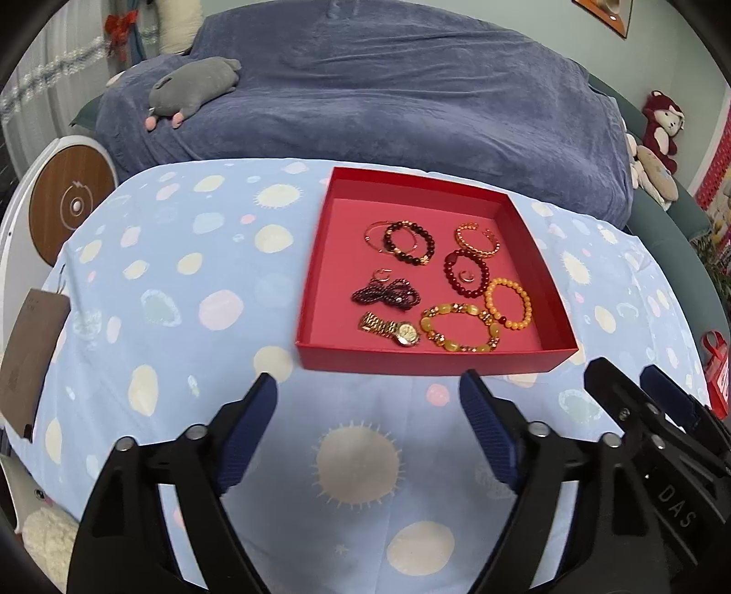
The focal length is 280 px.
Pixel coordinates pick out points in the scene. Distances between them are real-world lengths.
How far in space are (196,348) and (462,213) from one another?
36.7cm

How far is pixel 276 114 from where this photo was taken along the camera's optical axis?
72.4 centimetres

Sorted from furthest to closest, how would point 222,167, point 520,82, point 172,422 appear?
point 520,82 > point 222,167 > point 172,422

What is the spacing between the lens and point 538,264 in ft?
0.890

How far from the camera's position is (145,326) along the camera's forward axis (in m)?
0.223

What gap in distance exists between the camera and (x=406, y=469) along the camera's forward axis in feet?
0.593

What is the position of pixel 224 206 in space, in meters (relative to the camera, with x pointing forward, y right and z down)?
(0.342, -0.197, -0.126)

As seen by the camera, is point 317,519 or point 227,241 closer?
point 317,519

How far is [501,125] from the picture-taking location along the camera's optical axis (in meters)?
0.853

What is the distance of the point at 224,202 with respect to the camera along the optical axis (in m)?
0.349

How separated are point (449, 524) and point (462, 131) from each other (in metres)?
0.955

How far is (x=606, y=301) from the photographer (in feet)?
1.015

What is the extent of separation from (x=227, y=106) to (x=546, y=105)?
1.334 metres

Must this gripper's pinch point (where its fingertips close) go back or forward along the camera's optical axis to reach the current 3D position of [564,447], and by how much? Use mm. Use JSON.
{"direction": "back", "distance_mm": 71}

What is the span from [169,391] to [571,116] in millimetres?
1609

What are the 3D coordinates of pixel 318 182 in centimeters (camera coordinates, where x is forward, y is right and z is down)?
(39.0, -7.1, -17.0)

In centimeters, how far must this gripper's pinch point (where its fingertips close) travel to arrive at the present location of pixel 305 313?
9.7

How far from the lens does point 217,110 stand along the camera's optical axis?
0.721 meters

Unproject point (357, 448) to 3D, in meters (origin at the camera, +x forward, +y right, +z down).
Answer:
(0.188, -0.006, 0.113)

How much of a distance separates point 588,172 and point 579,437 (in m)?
1.094

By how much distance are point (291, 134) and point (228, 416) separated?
2.841ft

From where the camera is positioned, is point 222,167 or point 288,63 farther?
point 288,63

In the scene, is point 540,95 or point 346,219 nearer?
point 346,219

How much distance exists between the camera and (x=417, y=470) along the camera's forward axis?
181 mm

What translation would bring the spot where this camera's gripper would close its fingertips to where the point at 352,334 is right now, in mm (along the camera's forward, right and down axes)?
(115, -12, -2)

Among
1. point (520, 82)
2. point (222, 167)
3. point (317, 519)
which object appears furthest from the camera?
point (520, 82)

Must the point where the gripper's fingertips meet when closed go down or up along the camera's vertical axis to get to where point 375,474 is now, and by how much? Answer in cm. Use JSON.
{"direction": "down", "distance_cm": 9.5}
